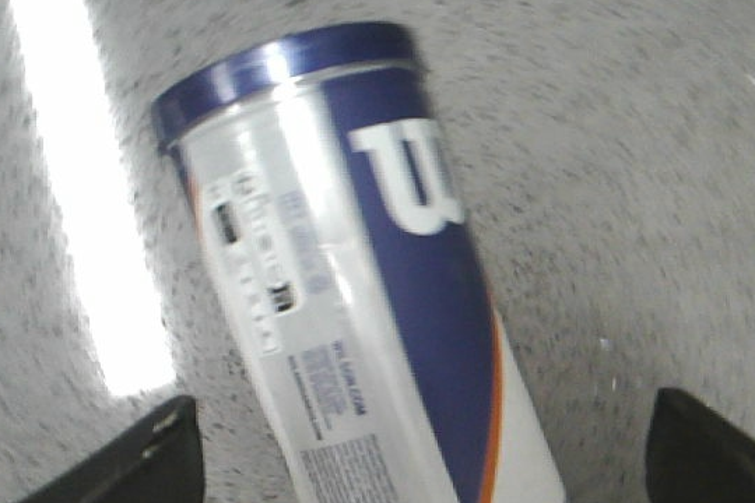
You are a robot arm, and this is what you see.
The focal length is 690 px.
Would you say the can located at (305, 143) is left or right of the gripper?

From what I can see, left.

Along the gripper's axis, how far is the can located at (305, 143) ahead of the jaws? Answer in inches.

I'd say 2.5 inches.

